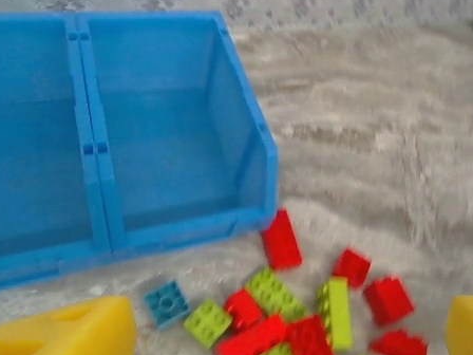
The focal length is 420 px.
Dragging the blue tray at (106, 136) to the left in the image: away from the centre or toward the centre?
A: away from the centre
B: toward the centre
A
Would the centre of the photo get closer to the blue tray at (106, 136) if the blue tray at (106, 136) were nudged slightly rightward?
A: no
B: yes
B
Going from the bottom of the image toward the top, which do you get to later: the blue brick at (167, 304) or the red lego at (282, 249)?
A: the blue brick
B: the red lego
B
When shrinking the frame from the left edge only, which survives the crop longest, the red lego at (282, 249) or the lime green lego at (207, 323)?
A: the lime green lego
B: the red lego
B
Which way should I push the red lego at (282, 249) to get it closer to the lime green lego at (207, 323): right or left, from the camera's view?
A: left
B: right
A
